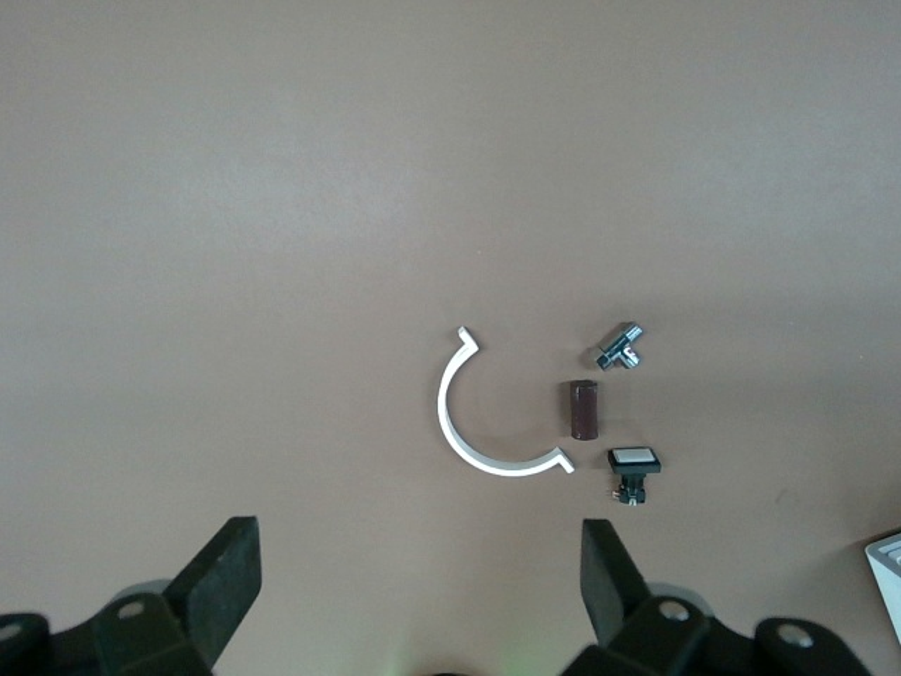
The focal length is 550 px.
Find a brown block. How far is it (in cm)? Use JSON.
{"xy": [584, 409], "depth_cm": 58.2}
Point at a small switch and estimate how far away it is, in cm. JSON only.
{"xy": [634, 466], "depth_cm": 58.7}
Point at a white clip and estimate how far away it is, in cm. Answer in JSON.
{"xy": [445, 404], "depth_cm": 61.3}
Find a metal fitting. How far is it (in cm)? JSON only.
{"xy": [620, 345], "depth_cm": 57.7}
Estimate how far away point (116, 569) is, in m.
0.672
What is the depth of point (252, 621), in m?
0.677
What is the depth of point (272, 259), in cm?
59.2
